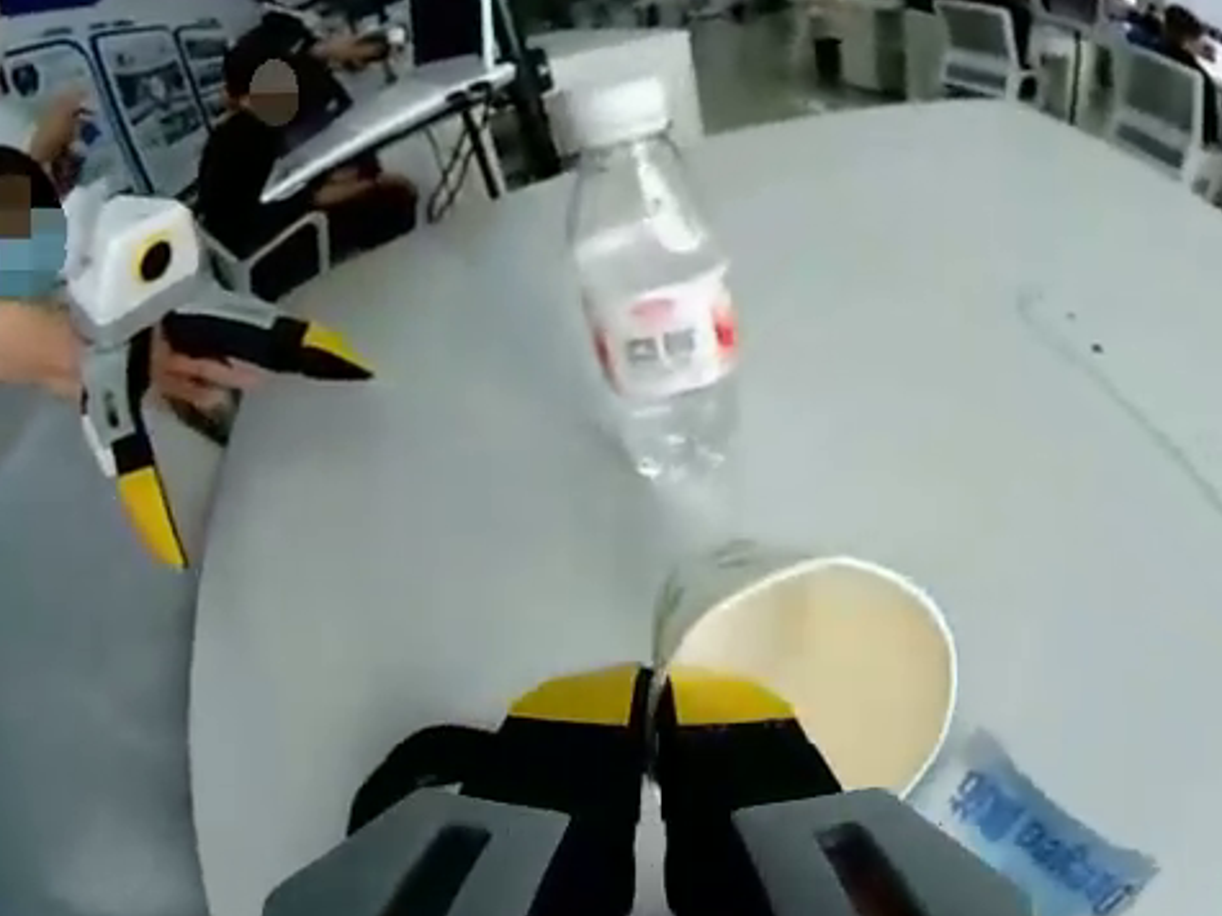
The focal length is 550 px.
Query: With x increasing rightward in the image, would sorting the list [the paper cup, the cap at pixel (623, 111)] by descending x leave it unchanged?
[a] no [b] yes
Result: [b]
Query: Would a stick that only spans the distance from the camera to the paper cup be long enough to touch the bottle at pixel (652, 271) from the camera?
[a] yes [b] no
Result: [b]
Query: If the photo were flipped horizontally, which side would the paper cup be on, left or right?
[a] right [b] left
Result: [b]
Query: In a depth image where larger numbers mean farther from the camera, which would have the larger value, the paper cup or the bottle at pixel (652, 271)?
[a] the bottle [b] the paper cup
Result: [a]
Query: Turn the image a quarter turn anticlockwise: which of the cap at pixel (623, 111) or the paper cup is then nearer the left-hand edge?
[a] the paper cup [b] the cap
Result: [b]
